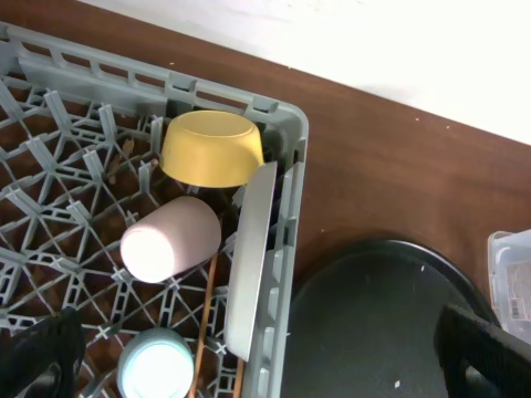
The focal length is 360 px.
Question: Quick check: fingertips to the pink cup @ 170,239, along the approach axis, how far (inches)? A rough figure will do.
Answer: 8 inches

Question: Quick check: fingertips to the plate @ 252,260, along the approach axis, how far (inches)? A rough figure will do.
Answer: 6 inches

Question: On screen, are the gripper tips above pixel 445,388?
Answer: Yes

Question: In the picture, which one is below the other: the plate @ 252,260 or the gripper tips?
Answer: The gripper tips

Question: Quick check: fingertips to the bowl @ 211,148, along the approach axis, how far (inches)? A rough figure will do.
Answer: 11 inches

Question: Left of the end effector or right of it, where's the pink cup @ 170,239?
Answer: Left

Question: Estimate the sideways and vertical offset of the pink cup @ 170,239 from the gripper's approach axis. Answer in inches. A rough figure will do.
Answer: Left 3 inches, then down 4 inches

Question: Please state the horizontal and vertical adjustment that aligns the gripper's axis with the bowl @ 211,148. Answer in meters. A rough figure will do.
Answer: Left 0.05 meters, then down 0.04 meters

